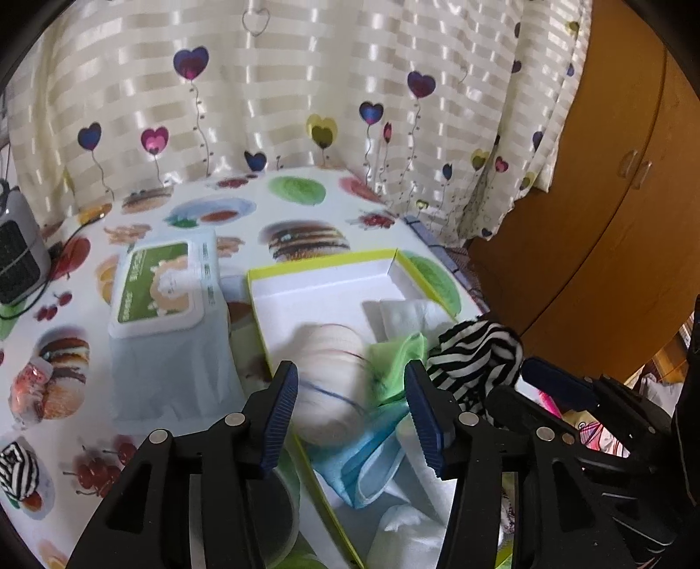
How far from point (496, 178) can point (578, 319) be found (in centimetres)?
51.5

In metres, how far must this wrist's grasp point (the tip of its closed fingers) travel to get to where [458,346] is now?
0.074

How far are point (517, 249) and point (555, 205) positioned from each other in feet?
0.699

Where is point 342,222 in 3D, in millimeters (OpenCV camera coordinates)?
(-9, -98, 345)

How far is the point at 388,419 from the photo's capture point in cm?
14.9

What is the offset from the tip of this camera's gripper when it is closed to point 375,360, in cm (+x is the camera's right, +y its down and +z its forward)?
(1.6, 0.3, 3.0)

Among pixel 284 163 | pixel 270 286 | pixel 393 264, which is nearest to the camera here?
pixel 270 286

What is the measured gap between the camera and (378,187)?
0.588 metres

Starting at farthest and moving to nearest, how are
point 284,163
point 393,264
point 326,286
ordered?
point 284,163 → point 393,264 → point 326,286

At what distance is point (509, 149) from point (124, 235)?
0.885 m

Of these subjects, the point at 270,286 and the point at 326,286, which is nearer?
the point at 270,286

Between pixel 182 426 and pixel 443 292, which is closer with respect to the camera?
pixel 182 426

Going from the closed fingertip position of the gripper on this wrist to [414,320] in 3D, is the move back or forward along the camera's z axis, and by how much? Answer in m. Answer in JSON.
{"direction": "forward", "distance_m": 0.060}

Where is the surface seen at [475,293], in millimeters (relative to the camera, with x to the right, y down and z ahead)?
(309, -9, 611)

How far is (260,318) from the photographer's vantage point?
0.216 m

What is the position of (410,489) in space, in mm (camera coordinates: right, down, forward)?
(41, 130, 145)

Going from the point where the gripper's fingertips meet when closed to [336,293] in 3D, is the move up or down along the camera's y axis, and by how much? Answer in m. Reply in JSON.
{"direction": "up", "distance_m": 0.038}

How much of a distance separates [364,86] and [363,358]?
459 millimetres

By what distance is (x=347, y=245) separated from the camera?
1.030 feet

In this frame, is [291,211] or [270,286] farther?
[291,211]

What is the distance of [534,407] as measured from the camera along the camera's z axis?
9.5 centimetres

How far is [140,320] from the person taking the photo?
4.62 inches

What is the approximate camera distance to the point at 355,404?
0.433 ft

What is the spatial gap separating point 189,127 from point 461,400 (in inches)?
20.59

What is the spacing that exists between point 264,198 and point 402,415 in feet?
1.093

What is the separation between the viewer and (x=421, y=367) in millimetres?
110

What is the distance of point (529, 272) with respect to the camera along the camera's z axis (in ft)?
2.511
